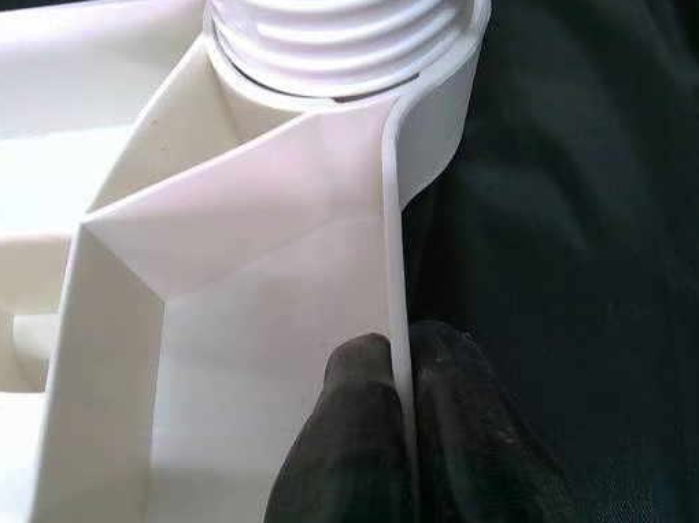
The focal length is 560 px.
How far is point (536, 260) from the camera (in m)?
0.128
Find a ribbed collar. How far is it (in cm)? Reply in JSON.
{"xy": [346, 41], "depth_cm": 10.6}
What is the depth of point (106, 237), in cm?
12.9
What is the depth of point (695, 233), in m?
0.126
